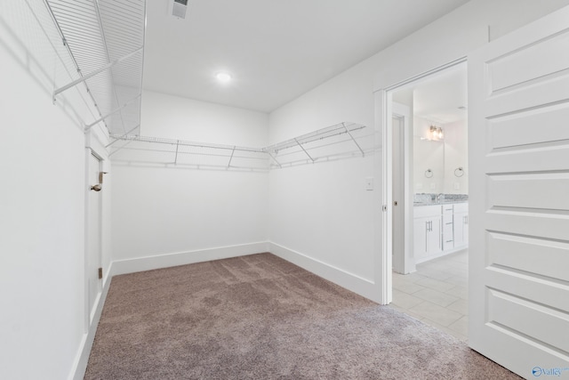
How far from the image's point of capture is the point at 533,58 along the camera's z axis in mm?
1371

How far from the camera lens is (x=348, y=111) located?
2.71 m

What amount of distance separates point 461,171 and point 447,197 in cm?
57

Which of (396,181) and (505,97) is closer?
(505,97)

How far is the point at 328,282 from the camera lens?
2.86 meters

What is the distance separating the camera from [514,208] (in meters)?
1.46

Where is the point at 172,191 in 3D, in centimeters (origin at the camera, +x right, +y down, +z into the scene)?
(-153, 2, 342)

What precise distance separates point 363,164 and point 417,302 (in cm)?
143

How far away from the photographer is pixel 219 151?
12.3 feet

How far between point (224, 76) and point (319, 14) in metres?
1.39

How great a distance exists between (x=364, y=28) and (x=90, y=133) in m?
2.18

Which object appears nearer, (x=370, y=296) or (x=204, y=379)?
(x=204, y=379)

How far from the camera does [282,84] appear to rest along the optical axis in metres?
3.11

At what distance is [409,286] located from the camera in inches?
111

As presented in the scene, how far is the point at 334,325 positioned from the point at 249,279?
125cm

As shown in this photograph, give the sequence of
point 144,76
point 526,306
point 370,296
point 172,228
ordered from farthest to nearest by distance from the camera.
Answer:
1. point 172,228
2. point 144,76
3. point 370,296
4. point 526,306

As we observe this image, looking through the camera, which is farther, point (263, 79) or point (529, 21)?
point (263, 79)

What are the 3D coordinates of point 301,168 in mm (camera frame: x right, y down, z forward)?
(239, -294, 3459)

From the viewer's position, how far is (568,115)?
126 cm

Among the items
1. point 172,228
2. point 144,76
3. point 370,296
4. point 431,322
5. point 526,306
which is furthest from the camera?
point 172,228

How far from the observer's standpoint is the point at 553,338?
1.30m

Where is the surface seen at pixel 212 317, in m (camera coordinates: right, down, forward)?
(-0.60, 1.06, 2.09)

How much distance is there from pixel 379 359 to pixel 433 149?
4.64 m
